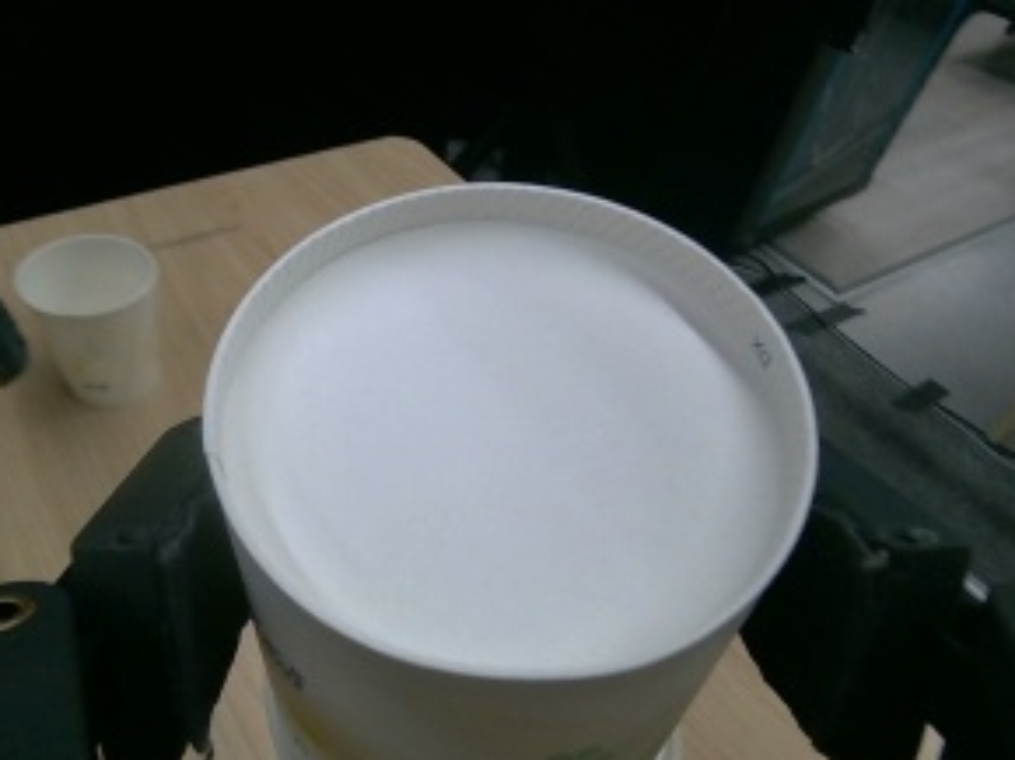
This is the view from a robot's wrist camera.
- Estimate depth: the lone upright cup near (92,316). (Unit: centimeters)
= 39.5
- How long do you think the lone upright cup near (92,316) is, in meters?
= 0.094
